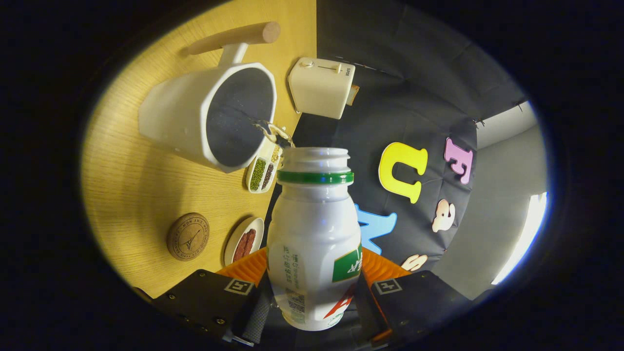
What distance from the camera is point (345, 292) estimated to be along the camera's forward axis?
0.076m

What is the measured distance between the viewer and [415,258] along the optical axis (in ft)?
2.637

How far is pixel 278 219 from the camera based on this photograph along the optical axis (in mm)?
80

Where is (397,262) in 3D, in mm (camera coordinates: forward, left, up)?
(791, -510, -579)

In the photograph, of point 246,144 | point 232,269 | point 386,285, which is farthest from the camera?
point 246,144

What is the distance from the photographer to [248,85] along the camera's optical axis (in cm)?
9.0

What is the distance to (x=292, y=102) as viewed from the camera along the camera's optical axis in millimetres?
524

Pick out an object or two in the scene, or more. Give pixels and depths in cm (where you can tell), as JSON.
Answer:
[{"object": "cup", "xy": [210, 114]}, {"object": "bottle", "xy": [314, 233], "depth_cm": 7.1}]

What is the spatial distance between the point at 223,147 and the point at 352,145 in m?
0.713

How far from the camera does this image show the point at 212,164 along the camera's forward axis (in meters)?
0.077

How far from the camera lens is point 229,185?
0.317 metres

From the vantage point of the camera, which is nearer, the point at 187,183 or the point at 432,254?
the point at 187,183

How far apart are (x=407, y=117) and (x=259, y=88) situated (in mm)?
963

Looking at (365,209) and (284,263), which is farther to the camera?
(365,209)

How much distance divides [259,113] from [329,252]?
0.413ft

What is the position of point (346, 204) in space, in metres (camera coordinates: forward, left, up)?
(0.080, -0.015, -0.014)

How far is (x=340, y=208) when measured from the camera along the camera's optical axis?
7.7 centimetres

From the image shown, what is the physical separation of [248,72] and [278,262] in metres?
0.133
